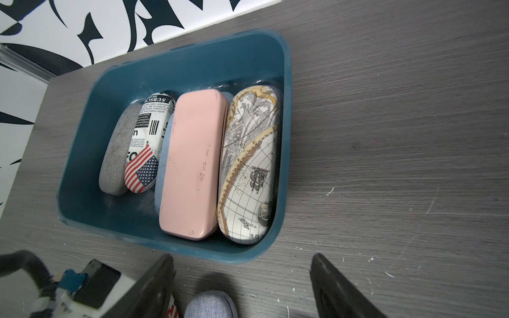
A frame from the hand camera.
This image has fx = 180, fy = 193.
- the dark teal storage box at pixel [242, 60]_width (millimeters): 248
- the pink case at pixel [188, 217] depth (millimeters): 196
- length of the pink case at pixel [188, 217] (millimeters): 162
